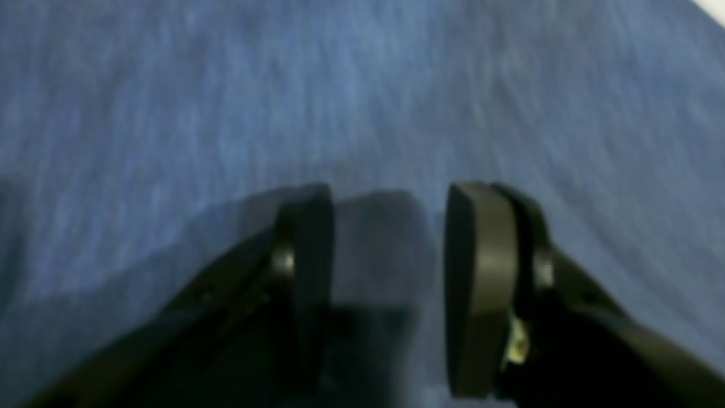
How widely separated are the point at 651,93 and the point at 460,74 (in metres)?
0.09

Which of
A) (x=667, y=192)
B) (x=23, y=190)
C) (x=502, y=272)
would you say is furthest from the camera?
(x=667, y=192)

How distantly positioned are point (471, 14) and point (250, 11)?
0.240 feet

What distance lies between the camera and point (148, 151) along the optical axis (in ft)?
0.46

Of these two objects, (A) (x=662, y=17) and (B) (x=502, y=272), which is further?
(A) (x=662, y=17)

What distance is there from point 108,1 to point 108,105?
0.03 m

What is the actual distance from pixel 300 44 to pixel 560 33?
0.10 m

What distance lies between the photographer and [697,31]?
0.21 m

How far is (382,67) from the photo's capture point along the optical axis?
16.0cm

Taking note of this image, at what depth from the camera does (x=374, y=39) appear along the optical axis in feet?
0.53

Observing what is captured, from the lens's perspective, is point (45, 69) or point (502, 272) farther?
point (45, 69)

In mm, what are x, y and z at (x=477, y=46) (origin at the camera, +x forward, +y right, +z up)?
(173, 40, 54)

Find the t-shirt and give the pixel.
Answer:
(399, 77)

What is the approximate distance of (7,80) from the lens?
13.1cm

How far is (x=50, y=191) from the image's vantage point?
133 mm

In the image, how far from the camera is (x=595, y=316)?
7.4 cm

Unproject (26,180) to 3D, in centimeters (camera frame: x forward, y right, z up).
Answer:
(13.2, -8.3, 0.5)

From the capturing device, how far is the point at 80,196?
0.14m
